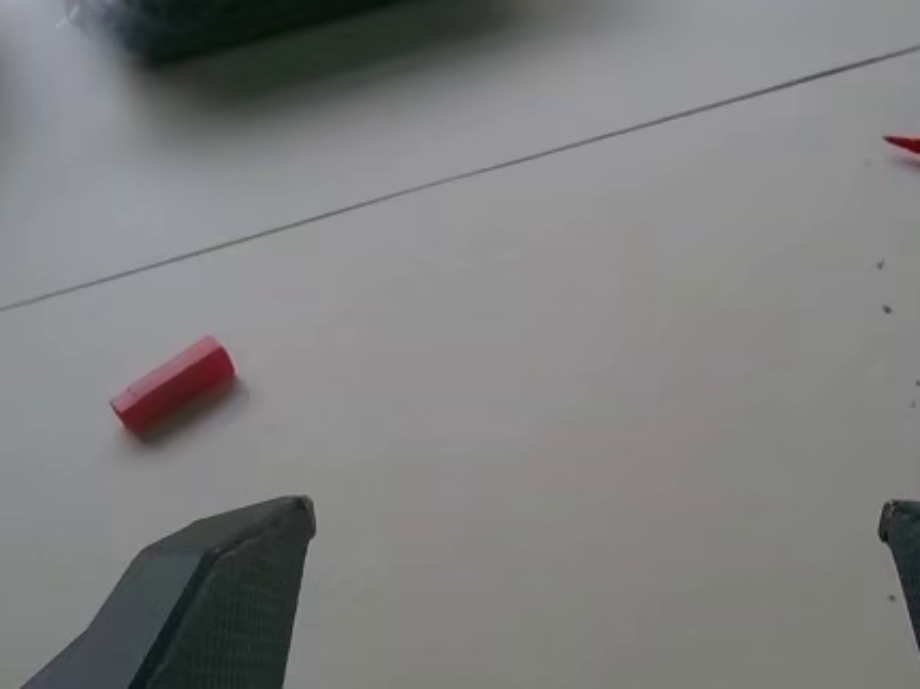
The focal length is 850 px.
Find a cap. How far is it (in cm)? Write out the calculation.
Location: (173, 382)
Endpoints: (124, 424), (229, 355)
Size in the image = √((229 − 124)² + (424 − 355)²) = 126 px
Real size ≈ 3.3 cm
Distance from the camera = focal length × real size ÷ size in the image = 850 × 3.3 ÷ 126 = 22.3 cm
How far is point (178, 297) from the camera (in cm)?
25.0
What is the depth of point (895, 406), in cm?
22.7
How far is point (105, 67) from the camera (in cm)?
33.6
